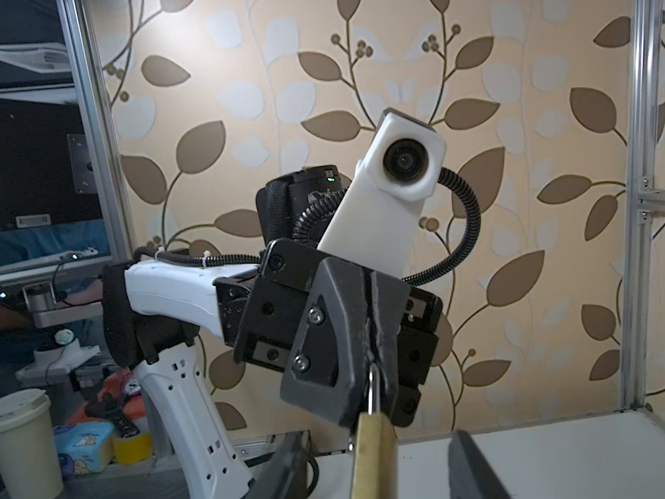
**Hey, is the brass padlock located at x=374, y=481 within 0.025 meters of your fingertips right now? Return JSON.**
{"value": true}

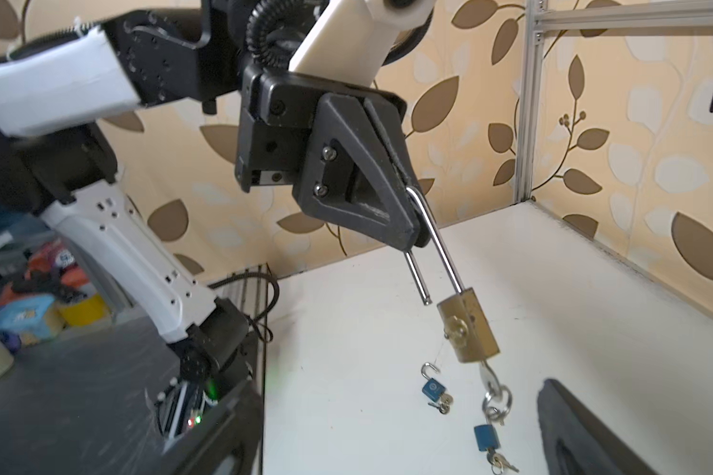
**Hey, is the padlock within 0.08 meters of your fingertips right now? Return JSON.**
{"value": true}

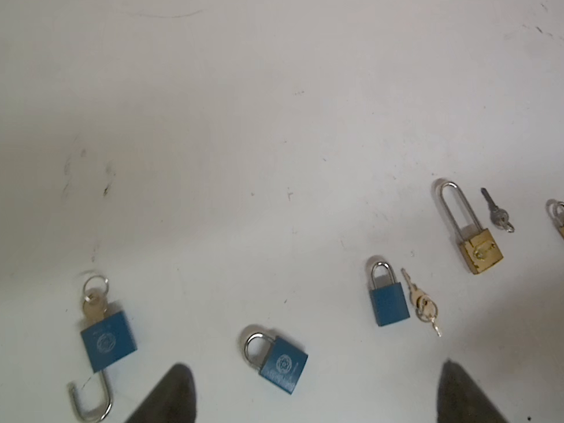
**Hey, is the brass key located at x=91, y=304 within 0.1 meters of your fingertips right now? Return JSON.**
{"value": false}

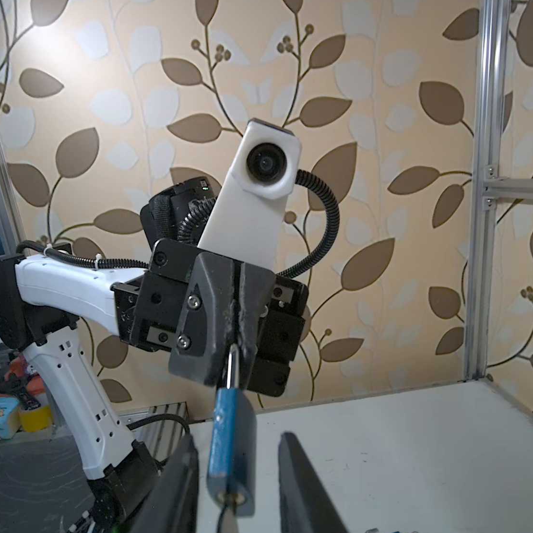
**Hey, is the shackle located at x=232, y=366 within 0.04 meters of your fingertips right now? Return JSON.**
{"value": true}

